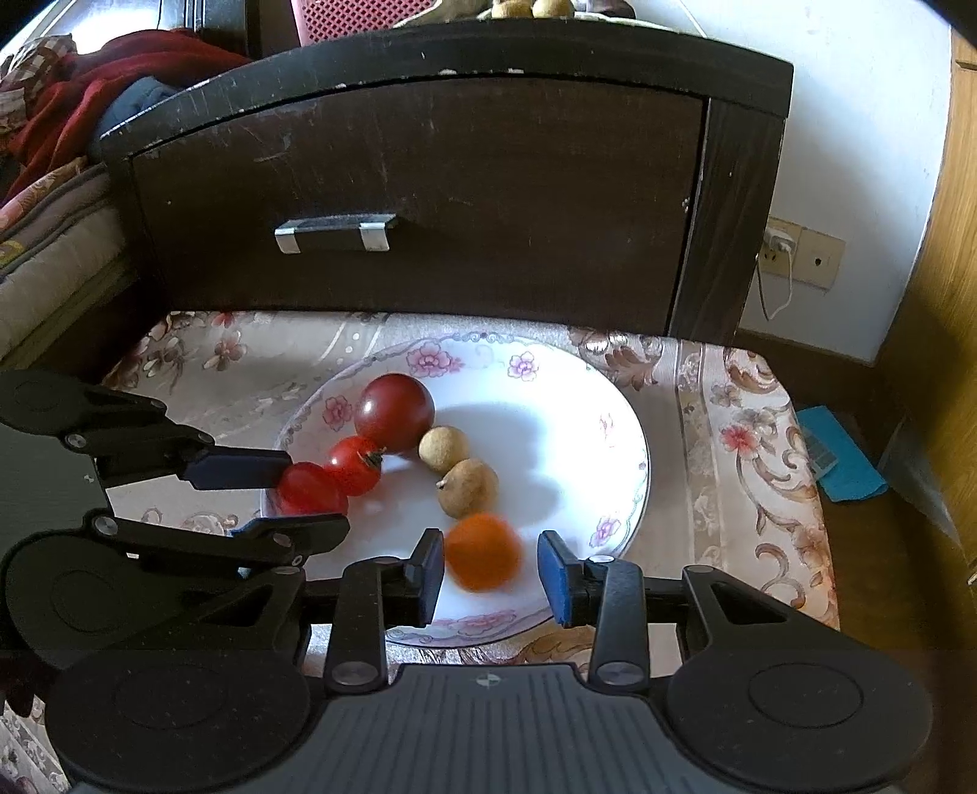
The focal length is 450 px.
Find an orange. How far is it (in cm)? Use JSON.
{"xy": [483, 553], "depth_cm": 13.5}
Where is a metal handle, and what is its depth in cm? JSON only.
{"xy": [330, 233], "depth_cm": 26.5}
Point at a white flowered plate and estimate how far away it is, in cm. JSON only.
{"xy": [557, 431], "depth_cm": 23.6}
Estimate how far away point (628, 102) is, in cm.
18.7
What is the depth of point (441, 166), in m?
0.237
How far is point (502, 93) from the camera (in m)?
0.198
